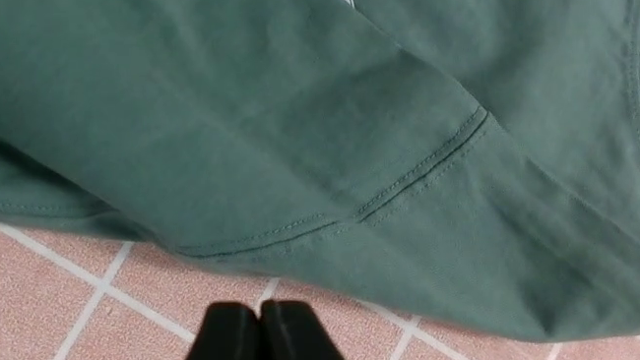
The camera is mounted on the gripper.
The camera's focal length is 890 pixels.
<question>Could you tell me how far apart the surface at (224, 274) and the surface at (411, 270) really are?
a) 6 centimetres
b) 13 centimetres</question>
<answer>a</answer>
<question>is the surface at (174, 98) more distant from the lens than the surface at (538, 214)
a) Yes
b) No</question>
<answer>b</answer>
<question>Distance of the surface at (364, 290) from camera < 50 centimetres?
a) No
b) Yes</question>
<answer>b</answer>
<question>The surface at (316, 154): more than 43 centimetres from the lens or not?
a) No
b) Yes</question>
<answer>a</answer>
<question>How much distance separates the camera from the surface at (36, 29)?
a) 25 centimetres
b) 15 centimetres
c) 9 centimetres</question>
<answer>a</answer>
